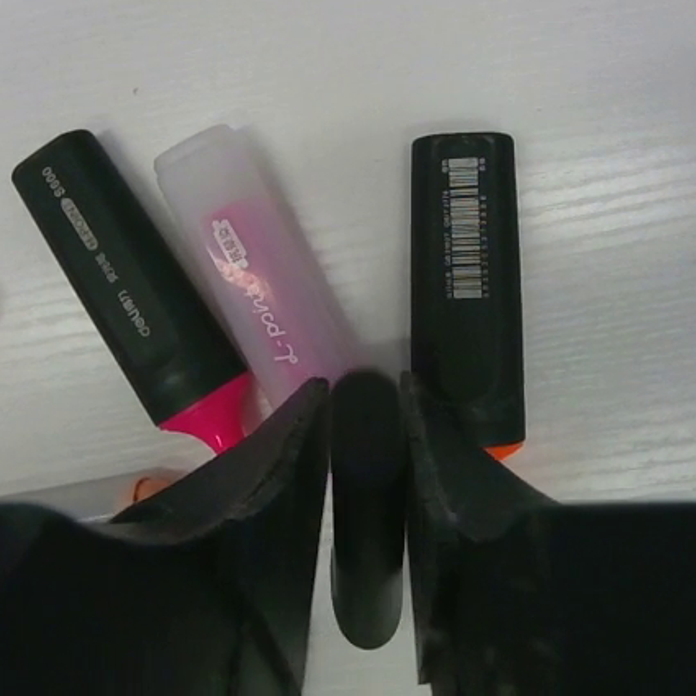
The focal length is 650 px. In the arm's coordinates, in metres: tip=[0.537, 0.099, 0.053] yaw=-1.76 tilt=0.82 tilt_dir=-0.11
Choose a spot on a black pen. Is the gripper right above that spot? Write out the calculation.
Black pen: pixel (369, 549)
Spot straight below the gripper: (363, 390)
Offset right in the picture ≈ 0.003 m
Offset up in the picture ≈ -0.029 m
Picture right, in the arm's axes = (cos(yaw), sin(yaw)) = (cos(-1.76), sin(-1.76)) = (-0.188, -0.982)
Picture up, in the arm's axes = (-sin(yaw), cos(yaw)) = (0.982, -0.188)
Move = offset right · picture right + offset up · picture up = 0.003 · (-0.188, -0.982) + (-0.029) · (0.982, -0.188) = (-0.029, 0.003) m
Target = tip + move = (0.537, 0.099) + (-0.029, 0.003) = (0.508, 0.102) m
Length of the move = √((-0.029)² + 0.003²) = 0.029 m
Lined up (within 0.02 m)? 0.029 ≥ 0.02, so no
